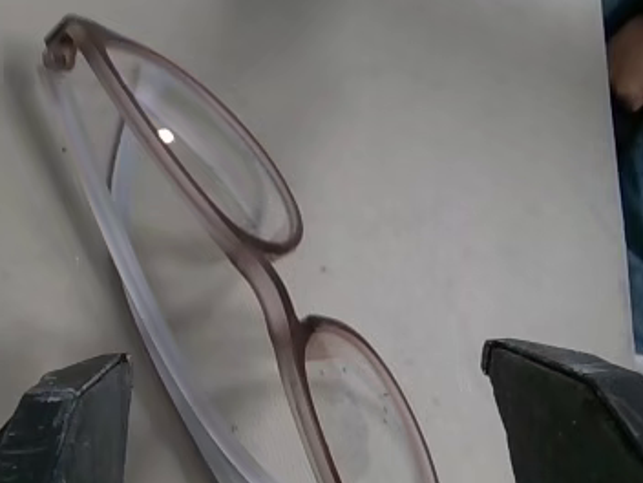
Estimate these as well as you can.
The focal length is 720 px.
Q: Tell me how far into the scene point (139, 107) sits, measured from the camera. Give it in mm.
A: 151
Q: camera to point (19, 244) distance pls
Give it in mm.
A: 129
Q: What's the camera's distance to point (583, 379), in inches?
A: 3.3
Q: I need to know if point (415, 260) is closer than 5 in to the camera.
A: nope
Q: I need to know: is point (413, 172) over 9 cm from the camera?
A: yep
